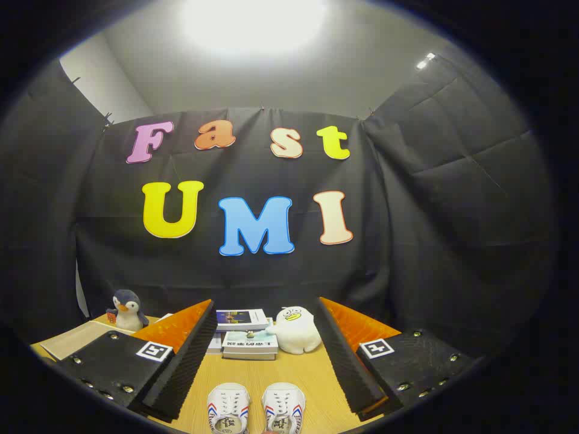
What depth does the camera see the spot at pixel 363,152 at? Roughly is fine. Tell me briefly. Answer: Roughly 1063 millimetres from the viewpoint.
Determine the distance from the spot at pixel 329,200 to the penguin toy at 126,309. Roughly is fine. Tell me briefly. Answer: Around 1038 millimetres, point to point.
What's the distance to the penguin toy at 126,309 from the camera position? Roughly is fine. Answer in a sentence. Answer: It's roughly 407 millimetres from the lens.
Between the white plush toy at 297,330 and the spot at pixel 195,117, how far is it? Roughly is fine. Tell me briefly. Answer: 1329 millimetres
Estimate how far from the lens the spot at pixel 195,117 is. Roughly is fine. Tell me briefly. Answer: Maybe 965 millimetres.
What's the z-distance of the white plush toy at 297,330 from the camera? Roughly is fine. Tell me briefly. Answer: Looks like 511 millimetres.
